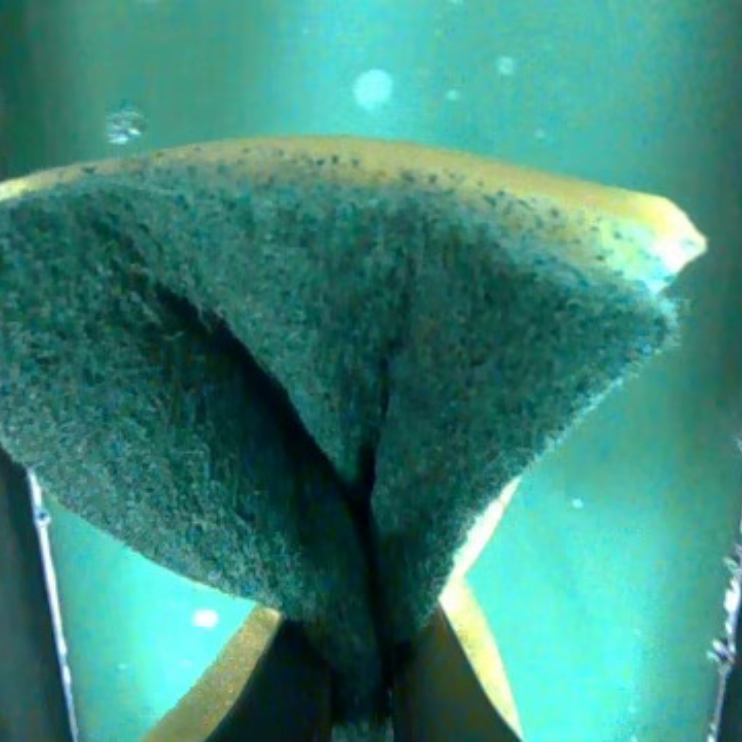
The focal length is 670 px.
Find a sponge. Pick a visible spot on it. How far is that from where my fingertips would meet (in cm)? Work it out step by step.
Where the fingertips would meet: at (363, 609), depth ≈ 9.5 cm
Sponge: at (293, 328), depth ≈ 6.7 cm
Forward = object depth − fingertip depth = 6.7 − 9.5 = -2.8 cm
Right of the fingertips ≈ -0.7 cm
Down from the fingertips ≈ -3.8 cm
Distance = √(forward² + right² + down²) = √((-2.8)² + (-0.7)² + (-3.8)²) = 4.8 cm
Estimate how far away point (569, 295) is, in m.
0.061
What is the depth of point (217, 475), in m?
0.069
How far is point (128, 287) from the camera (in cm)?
6.5
